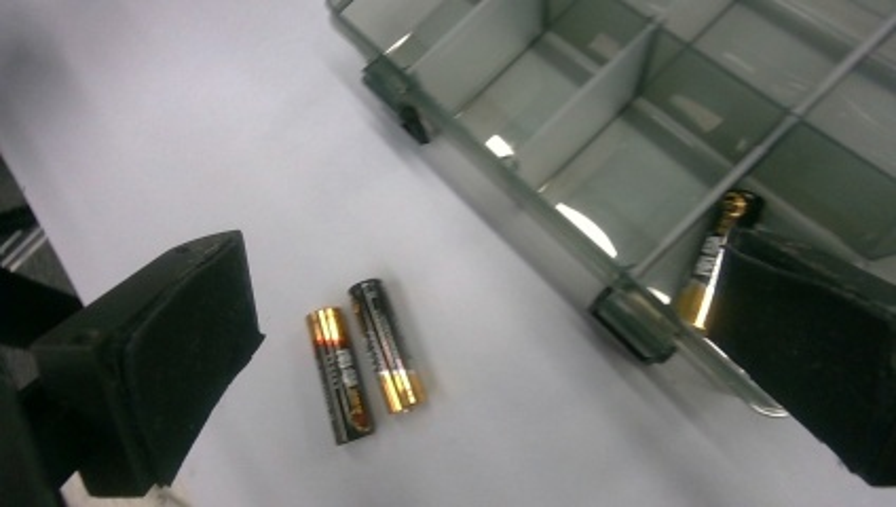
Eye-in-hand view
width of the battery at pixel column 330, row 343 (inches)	0.5
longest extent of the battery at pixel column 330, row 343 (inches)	1.9
